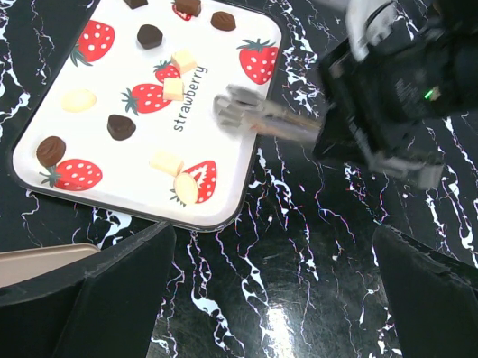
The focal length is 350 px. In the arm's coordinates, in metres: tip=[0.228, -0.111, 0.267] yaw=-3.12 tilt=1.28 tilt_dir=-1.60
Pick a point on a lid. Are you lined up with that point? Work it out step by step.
Lid: pixel (88, 87)
Where the gripper would land, going straight down: (233, 300)
Error right in the picture ≈ -0.198 m
Error up in the picture ≈ 0.249 m
Picture right, in the arm's axes = (cos(yaw), sin(yaw)) = (cos(-3.12), sin(-3.12)) = (-1.000, -0.022)
Picture up, in the arm's axes = (-sin(yaw), cos(yaw)) = (0.022, -1.000)
Move = error right × picture right + error up × picture up = -0.198 × (-1.000, -0.022) + 0.249 × (0.022, -1.000) = (0.203, -0.245) m
Target = tip + move = (0.228, -0.111) + (0.203, -0.245) = (0.431, -0.356) m
Length of the move = √(0.203² + (-0.245)²) = 0.318 m
Lined up (within 0.02 m)? 0.318 ≥ 0.02, so no
